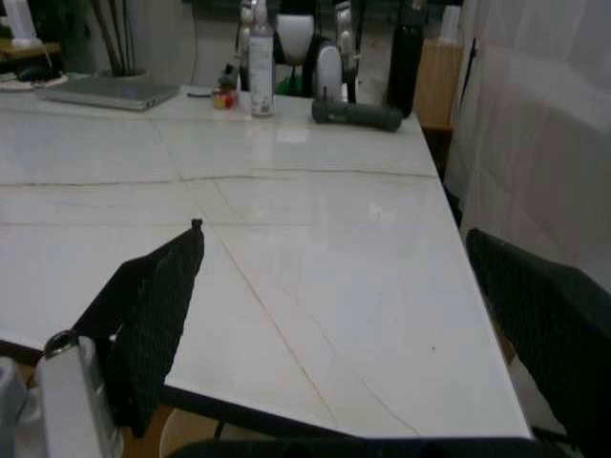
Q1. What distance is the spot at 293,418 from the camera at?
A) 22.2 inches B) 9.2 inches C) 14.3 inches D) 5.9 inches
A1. B

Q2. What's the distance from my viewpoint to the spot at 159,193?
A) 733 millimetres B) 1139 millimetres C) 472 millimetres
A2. C

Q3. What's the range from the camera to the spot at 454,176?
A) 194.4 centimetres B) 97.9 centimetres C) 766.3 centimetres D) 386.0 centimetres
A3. A

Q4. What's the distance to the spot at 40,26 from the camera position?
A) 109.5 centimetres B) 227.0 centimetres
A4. B

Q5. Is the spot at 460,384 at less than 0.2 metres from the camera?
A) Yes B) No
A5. B

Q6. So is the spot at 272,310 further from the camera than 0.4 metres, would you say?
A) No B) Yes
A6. A

